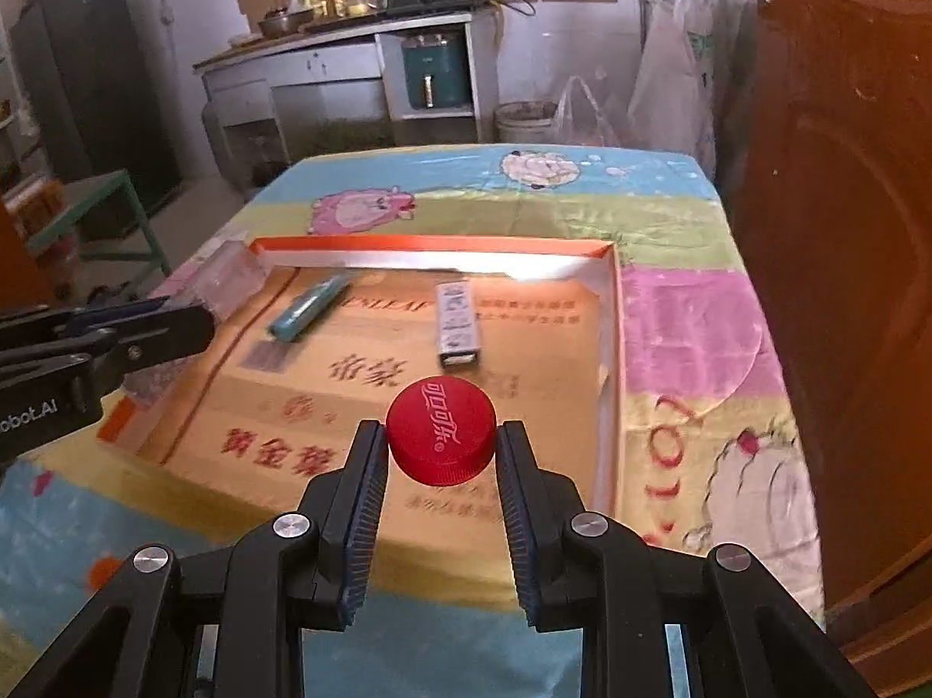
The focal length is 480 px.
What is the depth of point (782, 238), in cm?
67.7
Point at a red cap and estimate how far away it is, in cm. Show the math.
Location: (443, 422)
Edge pixels: (440, 375), (440, 485)
Size in pixels = 485 - 375 = 110 px
Actual size ≈ 3.0 cm
Distance = focal length × actual size / size in pixels = 480 × 3.0 / 110 = 13.1 cm
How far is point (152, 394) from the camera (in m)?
0.15
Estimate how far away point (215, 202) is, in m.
2.28
